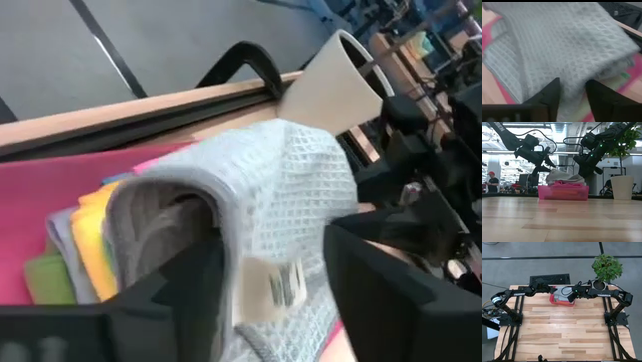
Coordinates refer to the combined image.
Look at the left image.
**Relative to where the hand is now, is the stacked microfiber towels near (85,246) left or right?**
Left.

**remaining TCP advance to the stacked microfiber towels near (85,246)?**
2.8 in.

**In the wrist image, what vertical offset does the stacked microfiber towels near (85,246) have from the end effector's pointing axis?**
1.8 in down.

